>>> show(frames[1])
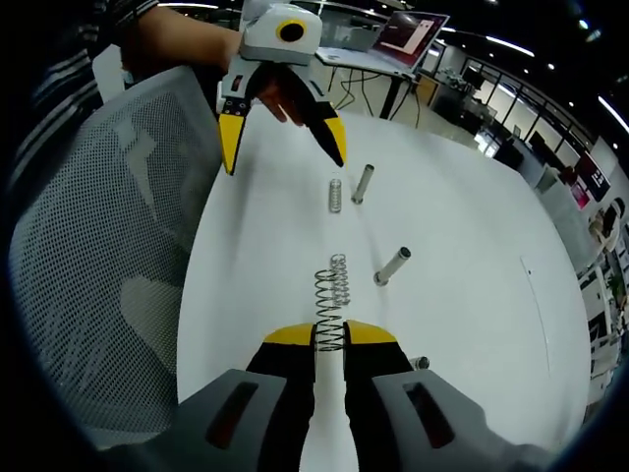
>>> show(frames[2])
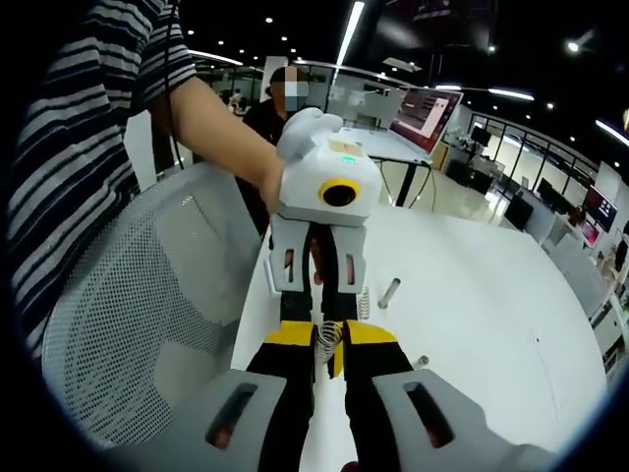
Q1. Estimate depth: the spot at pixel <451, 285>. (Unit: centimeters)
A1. 35.3 centimetres

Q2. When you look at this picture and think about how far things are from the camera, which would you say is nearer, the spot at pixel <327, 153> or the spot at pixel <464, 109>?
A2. The spot at pixel <327, 153>

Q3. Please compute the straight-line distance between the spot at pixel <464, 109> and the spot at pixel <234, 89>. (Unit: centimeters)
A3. 603.9 centimetres

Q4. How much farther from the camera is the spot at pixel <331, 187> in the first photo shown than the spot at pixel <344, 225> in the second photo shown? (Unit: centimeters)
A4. 11.0 centimetres

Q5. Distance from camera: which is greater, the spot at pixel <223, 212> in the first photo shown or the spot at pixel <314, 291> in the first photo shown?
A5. The spot at pixel <223, 212> in the first photo shown

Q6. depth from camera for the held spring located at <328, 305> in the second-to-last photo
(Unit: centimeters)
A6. 19.1 centimetres

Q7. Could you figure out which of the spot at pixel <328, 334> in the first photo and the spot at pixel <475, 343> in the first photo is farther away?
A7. The spot at pixel <475, 343> in the first photo

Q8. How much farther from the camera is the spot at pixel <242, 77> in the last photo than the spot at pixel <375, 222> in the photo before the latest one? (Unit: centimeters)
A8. 351.2 centimetres

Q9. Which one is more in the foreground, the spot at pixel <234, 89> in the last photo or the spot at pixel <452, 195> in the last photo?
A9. The spot at pixel <452, 195> in the last photo

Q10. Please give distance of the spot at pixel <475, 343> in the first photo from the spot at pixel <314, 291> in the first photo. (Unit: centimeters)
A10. 21.4 centimetres

